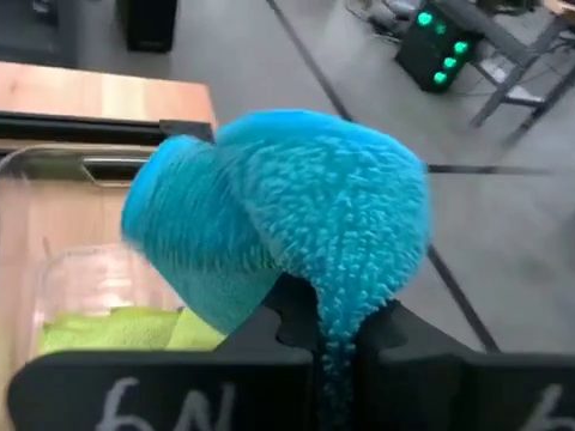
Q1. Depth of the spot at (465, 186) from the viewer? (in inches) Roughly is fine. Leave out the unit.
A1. 89

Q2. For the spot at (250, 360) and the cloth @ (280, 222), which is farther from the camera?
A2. cloth @ (280, 222)

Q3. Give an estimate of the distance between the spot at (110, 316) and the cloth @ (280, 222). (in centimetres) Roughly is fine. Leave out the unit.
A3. 26

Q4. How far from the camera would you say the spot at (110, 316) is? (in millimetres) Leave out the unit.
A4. 295

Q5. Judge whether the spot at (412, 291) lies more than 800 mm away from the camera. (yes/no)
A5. Yes.

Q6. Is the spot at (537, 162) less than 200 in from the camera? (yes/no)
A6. Yes.

